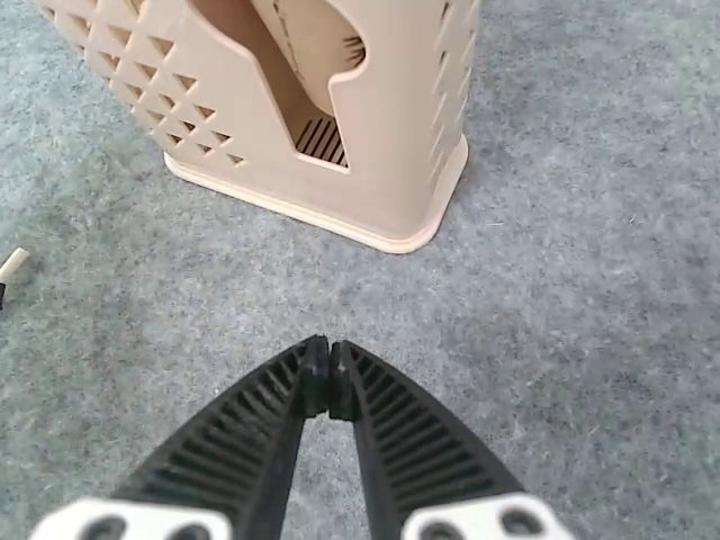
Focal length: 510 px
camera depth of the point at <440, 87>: 5.9 inches
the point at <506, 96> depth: 9.9 inches
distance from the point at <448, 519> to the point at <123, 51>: 6.6 inches
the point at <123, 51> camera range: 6.5 inches
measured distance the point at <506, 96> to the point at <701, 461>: 7.0 inches
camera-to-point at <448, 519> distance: 2.8 inches
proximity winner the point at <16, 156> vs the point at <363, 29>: the point at <363, 29>
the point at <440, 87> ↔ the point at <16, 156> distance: 9.5 inches
